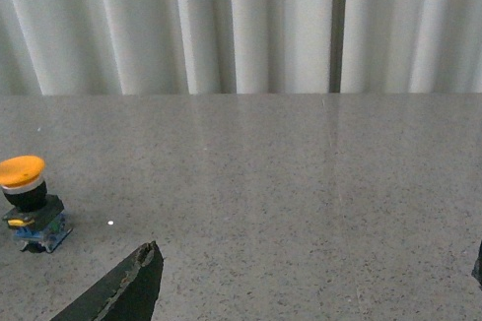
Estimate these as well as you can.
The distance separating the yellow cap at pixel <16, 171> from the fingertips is twenty-nine centimetres.
